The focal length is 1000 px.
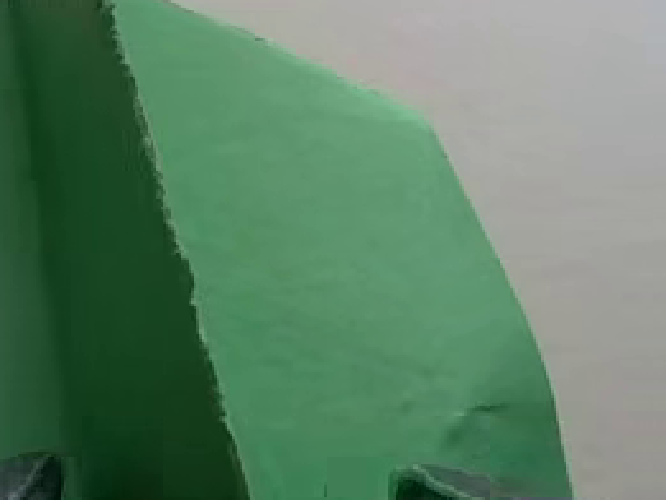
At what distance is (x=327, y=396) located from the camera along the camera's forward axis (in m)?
0.11

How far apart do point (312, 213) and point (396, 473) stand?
0.04 m

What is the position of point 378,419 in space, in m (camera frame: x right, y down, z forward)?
(0.005, 0.019, 0.114)

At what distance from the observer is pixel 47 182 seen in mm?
117

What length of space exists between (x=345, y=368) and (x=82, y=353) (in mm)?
31

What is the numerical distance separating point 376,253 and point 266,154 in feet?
0.07

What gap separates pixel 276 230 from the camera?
0.13 m

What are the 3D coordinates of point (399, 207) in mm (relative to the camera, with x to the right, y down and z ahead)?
(8, -5, 138)

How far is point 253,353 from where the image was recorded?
0.11 meters

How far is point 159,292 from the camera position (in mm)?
89

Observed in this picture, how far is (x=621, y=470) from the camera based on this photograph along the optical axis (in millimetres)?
128

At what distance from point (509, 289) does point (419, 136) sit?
0.03m

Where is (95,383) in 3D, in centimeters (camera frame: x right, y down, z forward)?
(-2.5, 1.4, 10.1)

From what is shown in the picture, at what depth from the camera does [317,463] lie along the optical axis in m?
0.11

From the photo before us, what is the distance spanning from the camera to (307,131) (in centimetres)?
14.1

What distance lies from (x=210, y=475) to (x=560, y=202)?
0.09 meters

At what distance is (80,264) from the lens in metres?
0.11
